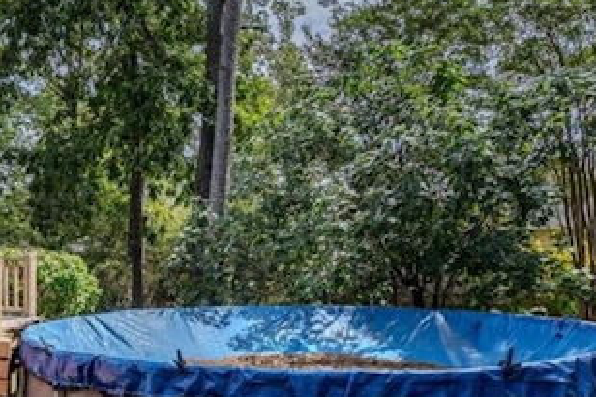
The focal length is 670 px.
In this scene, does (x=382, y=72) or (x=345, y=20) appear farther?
(x=345, y=20)

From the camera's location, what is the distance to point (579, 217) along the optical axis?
12.6m

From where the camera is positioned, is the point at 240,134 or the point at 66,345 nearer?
the point at 66,345

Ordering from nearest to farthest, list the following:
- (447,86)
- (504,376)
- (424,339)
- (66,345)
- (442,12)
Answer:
1. (504,376)
2. (66,345)
3. (424,339)
4. (447,86)
5. (442,12)

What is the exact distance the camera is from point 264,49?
46.0ft

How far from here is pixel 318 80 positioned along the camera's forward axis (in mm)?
12593

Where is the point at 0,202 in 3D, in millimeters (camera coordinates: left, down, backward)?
(6033, 63, -13147)

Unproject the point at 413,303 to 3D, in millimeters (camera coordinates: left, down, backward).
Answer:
(-1304, 1216, -7910)

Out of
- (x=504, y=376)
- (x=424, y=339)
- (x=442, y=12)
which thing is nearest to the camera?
(x=504, y=376)

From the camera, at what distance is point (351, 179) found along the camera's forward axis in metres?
7.67

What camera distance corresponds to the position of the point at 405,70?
8300 millimetres

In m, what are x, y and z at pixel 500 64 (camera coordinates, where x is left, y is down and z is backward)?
(-3.36, -2.22, -12.21)

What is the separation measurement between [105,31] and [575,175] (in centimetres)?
844

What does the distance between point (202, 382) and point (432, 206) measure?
4.41 m

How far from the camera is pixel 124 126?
35.9 feet

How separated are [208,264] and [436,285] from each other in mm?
2691

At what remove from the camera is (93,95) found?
11.6 m

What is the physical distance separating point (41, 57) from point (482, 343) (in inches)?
340

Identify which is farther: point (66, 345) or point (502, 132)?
point (502, 132)

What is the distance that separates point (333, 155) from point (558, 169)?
5.71 m

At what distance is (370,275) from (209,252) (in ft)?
6.49

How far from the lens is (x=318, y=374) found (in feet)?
10.7

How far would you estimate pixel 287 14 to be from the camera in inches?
540
